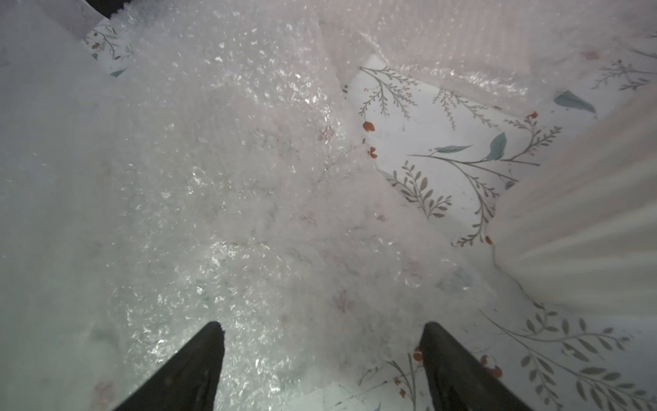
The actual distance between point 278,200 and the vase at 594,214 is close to 186 millimetres.
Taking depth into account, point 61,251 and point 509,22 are 478 millimetres apart.
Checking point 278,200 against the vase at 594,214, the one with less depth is the vase at 594,214.
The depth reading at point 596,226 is 105 millimetres.
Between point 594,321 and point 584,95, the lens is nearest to point 594,321.
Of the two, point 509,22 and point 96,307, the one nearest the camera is point 96,307.
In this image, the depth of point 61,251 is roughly 213 millimetres.
